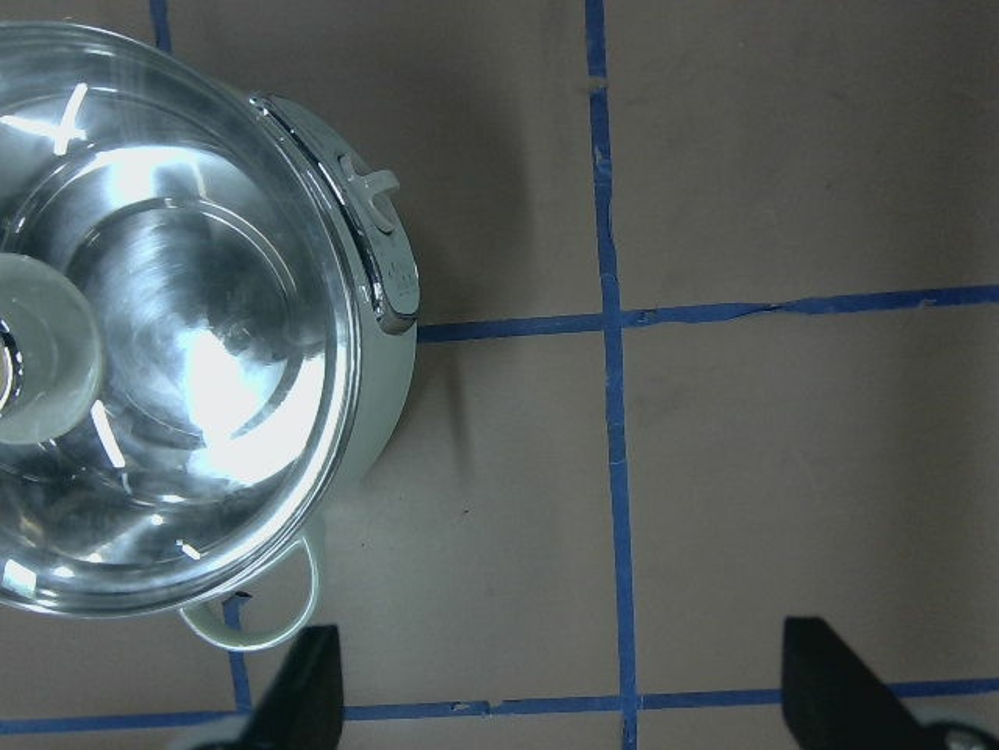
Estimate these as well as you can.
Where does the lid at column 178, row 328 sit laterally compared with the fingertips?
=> 7.1 inches left.
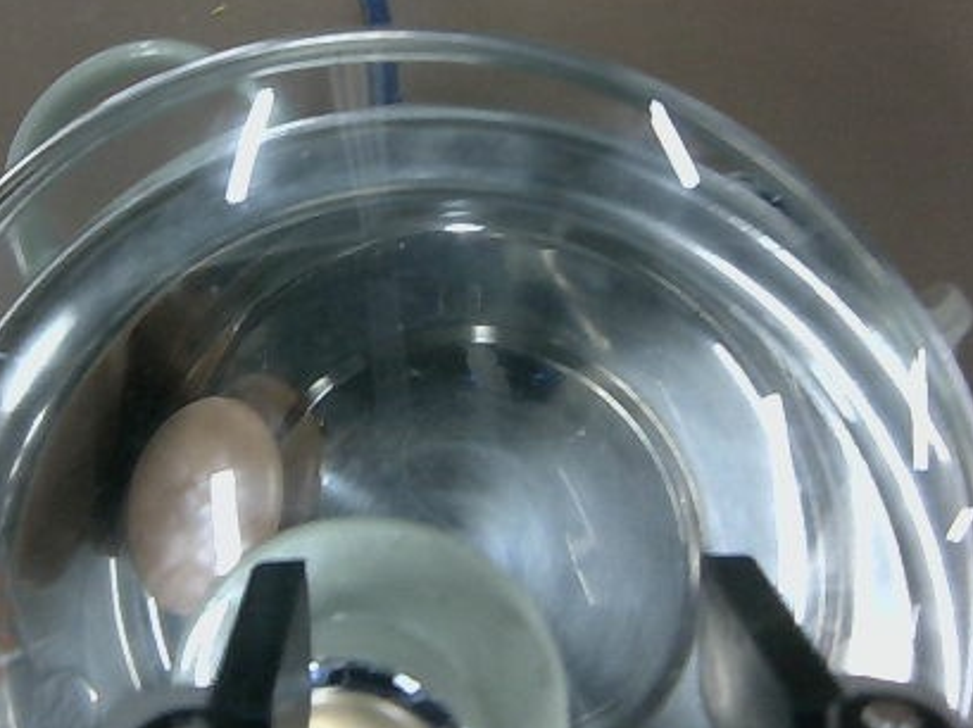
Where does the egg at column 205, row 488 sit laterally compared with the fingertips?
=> 2.7 inches left.
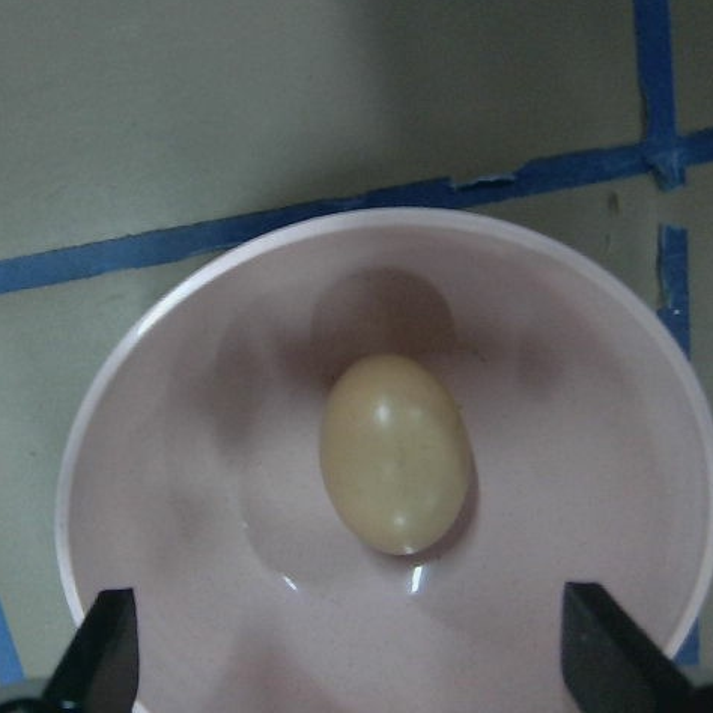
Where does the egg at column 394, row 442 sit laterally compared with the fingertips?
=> 0.6 inches right.
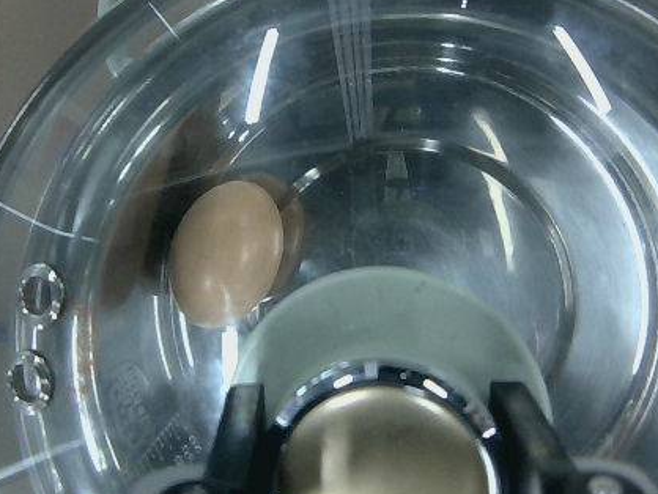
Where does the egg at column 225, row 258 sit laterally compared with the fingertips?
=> 1.9 inches left.
